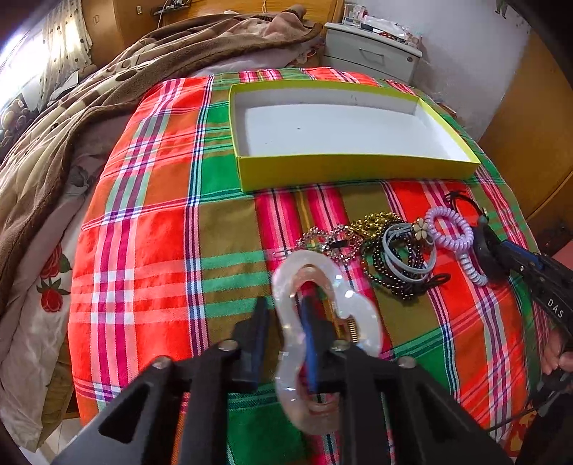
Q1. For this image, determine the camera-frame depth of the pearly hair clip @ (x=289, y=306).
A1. around 107 millimeters

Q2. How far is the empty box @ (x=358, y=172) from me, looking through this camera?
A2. around 166 millimeters

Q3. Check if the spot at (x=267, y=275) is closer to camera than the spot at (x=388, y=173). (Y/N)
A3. Y

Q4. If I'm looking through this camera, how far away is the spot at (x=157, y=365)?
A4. around 64 millimeters

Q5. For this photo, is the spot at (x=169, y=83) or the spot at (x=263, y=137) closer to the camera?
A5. the spot at (x=263, y=137)

